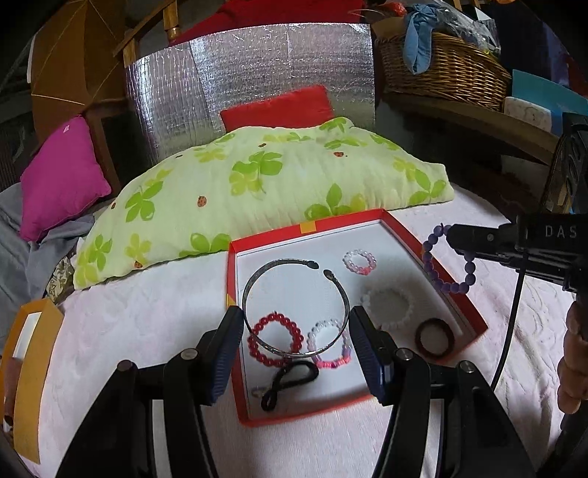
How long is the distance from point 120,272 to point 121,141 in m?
0.682

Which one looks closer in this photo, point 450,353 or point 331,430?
point 331,430

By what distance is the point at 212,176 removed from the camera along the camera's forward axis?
382 mm

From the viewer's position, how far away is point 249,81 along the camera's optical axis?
0.719m

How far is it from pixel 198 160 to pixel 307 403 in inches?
17.82

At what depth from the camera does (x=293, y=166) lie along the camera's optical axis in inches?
15.19

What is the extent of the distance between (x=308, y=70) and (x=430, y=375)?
0.974 metres

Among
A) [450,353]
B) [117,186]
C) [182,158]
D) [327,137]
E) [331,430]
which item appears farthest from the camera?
[117,186]

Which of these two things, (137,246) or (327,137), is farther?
(327,137)

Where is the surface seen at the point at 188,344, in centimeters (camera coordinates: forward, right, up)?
(23.6, -13.0, -12.8)

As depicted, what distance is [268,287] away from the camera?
0.964ft

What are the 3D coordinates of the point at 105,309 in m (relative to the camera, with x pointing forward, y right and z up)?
(0.288, -0.339, -0.120)

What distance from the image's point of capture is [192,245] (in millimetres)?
359

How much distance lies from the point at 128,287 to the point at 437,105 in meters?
0.919

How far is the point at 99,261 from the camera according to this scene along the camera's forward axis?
1.098ft

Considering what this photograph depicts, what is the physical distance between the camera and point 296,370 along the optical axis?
0.643 feet

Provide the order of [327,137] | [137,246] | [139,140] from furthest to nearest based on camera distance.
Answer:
[139,140] > [327,137] > [137,246]

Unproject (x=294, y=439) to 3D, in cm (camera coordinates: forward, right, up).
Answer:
(14.3, 0.0, -17.7)

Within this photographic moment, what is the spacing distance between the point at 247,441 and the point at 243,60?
102.8cm

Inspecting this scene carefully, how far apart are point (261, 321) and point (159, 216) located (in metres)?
0.264

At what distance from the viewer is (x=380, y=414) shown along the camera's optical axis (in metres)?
0.150

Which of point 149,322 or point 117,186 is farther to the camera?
point 117,186

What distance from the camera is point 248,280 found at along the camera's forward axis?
0.309 metres
